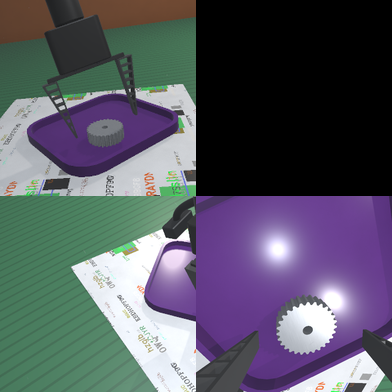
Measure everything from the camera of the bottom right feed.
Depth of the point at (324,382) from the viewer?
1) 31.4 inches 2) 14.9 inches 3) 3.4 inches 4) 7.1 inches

4)

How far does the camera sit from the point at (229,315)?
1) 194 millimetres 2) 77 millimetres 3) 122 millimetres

3)

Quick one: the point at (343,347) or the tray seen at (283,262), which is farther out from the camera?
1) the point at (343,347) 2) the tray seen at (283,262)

1)

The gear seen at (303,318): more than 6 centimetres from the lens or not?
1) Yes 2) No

1)

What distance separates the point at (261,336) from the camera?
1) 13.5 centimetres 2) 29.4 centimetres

1)

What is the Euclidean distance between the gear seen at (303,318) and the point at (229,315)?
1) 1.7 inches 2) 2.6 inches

2)

